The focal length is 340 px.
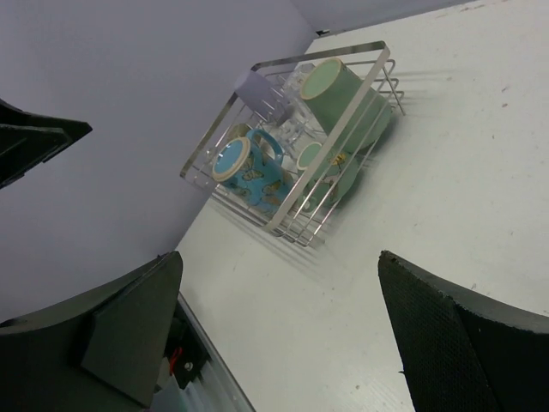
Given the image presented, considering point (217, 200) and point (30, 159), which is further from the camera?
point (217, 200)

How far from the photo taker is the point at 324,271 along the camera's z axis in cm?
46.2

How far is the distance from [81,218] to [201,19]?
52.0cm

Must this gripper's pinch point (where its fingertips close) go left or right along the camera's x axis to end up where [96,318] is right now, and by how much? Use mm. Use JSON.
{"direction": "left", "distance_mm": 44}

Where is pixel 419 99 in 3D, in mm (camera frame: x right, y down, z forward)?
(204, -164, 494)

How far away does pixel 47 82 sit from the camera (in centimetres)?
64.5

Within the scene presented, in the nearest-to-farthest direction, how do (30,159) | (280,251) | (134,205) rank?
1. (30,159)
2. (280,251)
3. (134,205)

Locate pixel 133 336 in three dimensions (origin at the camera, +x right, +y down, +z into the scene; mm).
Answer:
(-45, 38, 101)

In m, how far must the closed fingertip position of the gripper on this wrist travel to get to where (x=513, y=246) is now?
0.280

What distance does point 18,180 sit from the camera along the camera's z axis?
66.8 centimetres

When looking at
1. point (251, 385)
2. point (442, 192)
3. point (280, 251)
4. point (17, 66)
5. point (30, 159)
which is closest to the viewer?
point (30, 159)

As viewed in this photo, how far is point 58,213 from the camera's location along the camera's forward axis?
72.2 cm

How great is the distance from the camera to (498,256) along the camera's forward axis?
12.72 inches

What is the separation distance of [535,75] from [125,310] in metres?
0.483

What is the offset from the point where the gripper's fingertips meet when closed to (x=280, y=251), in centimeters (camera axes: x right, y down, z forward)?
(0.1, 4.6, 39.6)

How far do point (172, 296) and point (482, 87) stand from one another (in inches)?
18.25

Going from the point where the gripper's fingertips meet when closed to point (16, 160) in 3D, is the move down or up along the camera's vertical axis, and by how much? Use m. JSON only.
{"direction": "up", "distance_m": 0.067}

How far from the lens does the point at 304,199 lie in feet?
1.437

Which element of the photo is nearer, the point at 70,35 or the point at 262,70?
the point at 70,35

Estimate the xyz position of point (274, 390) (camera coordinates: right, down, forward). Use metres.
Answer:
(-0.009, 0.226, 0.425)

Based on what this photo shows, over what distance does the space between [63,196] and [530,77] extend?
837 millimetres

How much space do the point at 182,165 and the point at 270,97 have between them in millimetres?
284

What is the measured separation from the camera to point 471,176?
15.02 inches

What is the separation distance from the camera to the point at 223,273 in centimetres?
62.5

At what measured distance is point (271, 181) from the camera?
1.721ft

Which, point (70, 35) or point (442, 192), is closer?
point (442, 192)

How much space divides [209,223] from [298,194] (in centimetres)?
38.5
